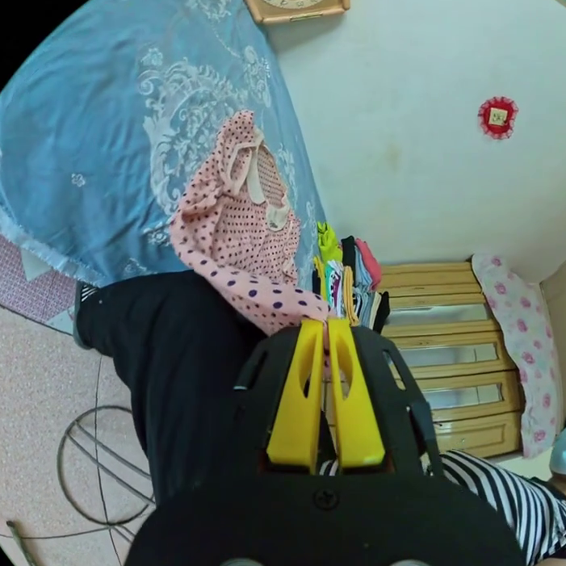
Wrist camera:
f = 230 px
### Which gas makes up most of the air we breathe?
Nitrogen

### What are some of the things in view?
Polka-dot top, bed, stacked clothes, drawers, cable, part of a clock

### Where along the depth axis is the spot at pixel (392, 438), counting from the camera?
I'd say 5.3 cm.

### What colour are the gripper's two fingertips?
The gripper's fingertips are yellow.

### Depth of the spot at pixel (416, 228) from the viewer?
Roughly 156.9 cm.

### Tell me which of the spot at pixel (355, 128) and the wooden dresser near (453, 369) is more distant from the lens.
It would be the wooden dresser near (453, 369).

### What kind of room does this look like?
A bedroom

